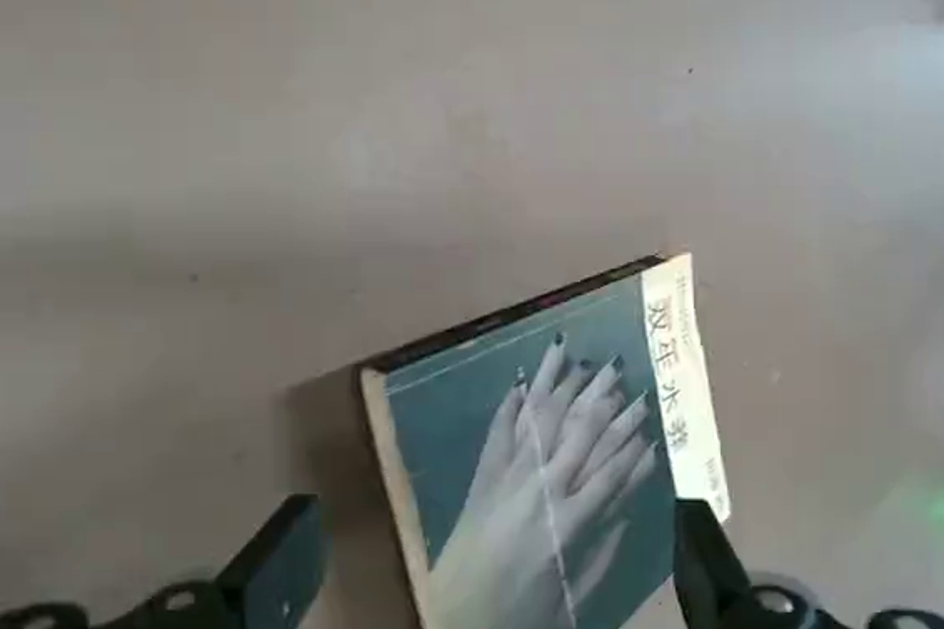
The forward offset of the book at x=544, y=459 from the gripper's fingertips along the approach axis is twelve centimetres.
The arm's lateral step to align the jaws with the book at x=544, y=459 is one centimetre right.
